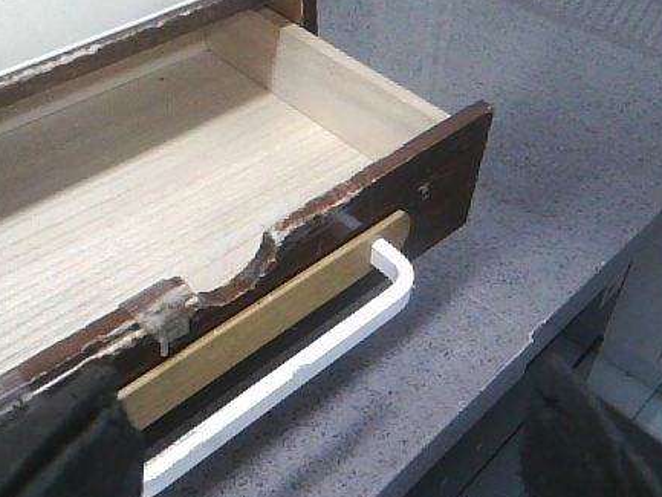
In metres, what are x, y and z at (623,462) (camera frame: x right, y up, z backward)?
(0.033, -0.024, -0.084)

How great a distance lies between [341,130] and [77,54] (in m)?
0.153

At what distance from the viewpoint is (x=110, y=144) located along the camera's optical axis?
1.435 feet

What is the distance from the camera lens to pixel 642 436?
0.087 meters

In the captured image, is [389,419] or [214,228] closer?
[214,228]

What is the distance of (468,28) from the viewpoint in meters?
0.776

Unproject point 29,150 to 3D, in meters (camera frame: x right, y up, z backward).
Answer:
(-0.172, 0.056, -0.433)

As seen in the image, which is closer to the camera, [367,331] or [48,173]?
[367,331]

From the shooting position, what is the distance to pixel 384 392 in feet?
1.516

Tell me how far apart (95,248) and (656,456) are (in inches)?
13.15

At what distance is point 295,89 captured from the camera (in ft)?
1.490

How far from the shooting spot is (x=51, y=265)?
0.371 meters

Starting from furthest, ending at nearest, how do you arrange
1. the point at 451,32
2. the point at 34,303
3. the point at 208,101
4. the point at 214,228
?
the point at 451,32, the point at 208,101, the point at 214,228, the point at 34,303

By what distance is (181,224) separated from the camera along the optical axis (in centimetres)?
39.2

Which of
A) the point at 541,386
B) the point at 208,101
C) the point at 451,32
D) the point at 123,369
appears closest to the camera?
the point at 541,386

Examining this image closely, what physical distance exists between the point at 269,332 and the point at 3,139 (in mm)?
228

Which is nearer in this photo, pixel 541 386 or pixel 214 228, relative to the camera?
pixel 541 386

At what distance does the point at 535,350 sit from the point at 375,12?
443 millimetres

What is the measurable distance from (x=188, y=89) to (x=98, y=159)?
0.082 meters

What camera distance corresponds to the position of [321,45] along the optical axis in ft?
1.409

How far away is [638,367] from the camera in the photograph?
1265 millimetres

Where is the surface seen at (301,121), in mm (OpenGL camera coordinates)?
(-18, 77, -454)

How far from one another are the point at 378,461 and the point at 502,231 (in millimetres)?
212
